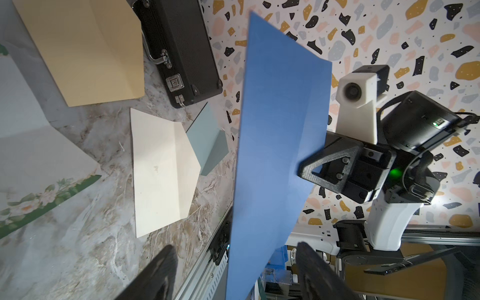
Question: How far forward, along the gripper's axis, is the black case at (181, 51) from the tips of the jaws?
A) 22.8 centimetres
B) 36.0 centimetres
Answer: B

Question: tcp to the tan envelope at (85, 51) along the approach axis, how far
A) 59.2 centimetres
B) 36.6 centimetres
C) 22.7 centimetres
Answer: C

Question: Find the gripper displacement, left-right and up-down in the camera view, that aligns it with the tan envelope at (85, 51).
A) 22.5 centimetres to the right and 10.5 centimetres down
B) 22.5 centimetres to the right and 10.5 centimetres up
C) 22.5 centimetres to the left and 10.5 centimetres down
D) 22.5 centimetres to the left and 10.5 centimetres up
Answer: D

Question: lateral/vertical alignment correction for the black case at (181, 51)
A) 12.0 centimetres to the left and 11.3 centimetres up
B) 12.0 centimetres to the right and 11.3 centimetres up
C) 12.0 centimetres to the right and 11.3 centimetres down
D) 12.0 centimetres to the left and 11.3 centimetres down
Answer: A

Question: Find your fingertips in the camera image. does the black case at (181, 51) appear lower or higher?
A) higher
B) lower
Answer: A

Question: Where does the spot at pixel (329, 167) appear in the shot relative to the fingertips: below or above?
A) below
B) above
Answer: B

